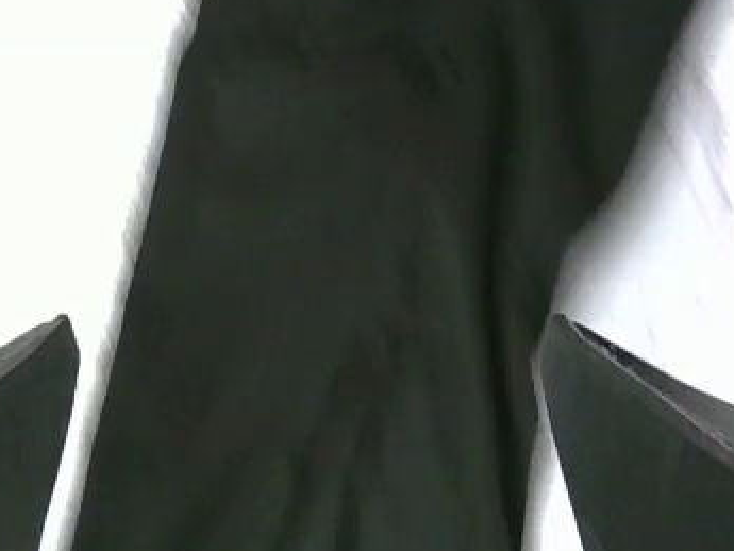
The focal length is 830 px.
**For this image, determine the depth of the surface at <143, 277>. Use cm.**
Looks like 36.1 cm.

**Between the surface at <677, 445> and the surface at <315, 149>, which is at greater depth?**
That would be the surface at <315, 149>.

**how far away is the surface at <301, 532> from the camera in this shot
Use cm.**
33.8 cm from the camera.

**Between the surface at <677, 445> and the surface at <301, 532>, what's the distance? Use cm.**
Just about 26.2 cm.

